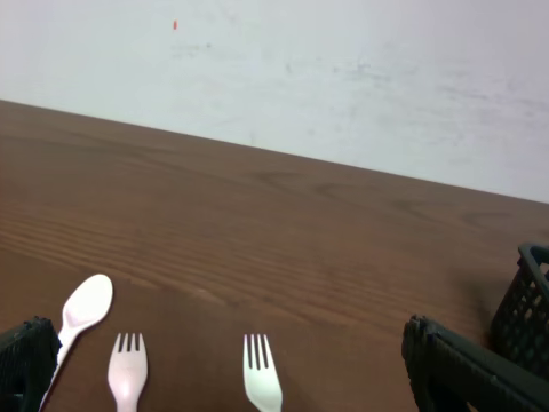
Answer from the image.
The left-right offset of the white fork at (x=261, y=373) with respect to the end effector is 2.5 cm to the right.
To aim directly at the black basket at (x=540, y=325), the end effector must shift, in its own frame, down.
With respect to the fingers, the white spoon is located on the left.
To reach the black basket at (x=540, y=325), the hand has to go right.
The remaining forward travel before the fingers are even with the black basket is 12.7 cm.
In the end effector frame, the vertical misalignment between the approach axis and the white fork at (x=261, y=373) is 15.2 cm down.
